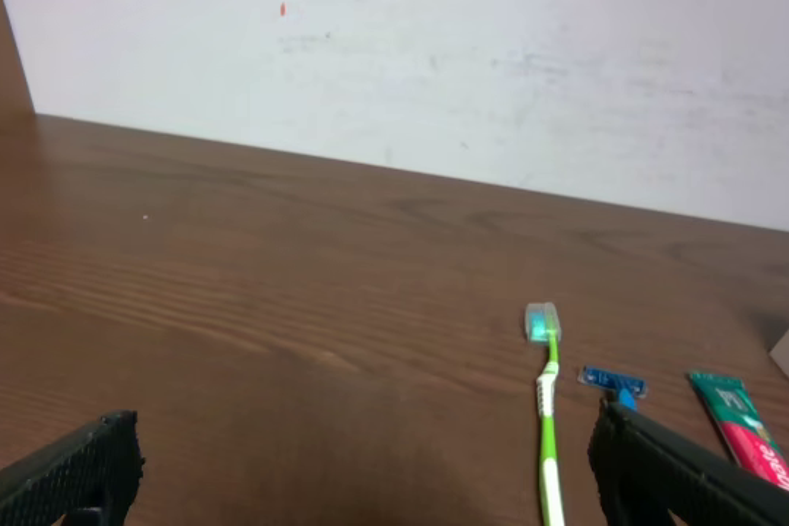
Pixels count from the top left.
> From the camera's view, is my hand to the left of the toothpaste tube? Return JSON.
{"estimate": true}
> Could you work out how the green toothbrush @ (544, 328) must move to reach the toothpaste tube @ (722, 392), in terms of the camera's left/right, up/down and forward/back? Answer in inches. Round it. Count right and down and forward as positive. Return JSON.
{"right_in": 4, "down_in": 2, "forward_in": -2}
